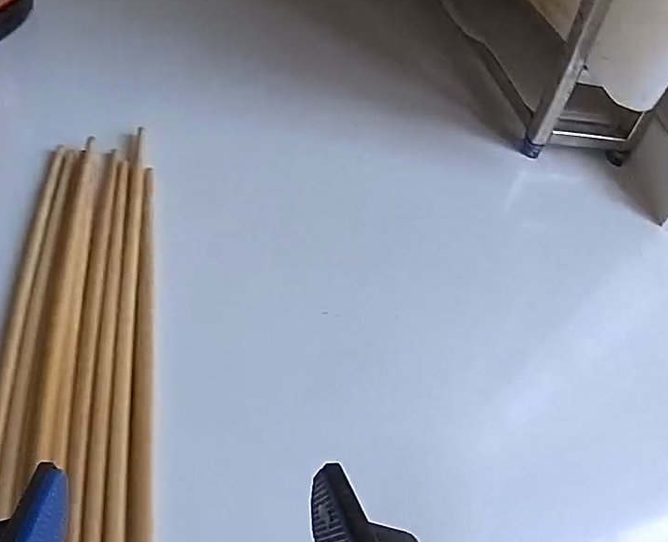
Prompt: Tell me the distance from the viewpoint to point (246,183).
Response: 26.6 cm

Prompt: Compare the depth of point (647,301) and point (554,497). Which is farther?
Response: point (647,301)

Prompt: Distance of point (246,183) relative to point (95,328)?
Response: 10.2 cm

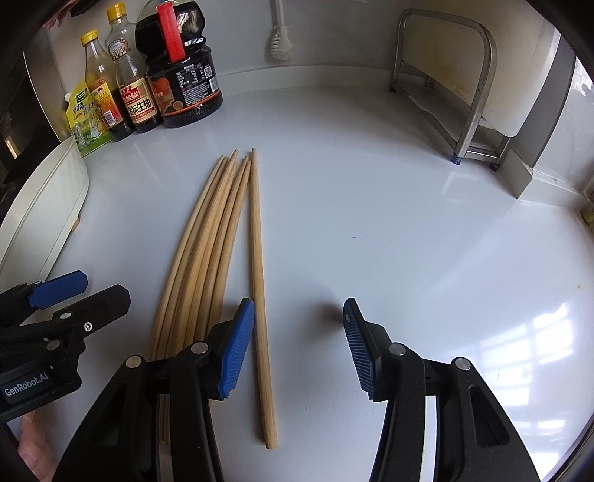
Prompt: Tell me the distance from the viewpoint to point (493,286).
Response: 12.5 cm

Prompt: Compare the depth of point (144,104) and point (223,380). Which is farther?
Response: point (144,104)

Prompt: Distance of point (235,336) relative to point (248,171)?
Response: 14.7 cm

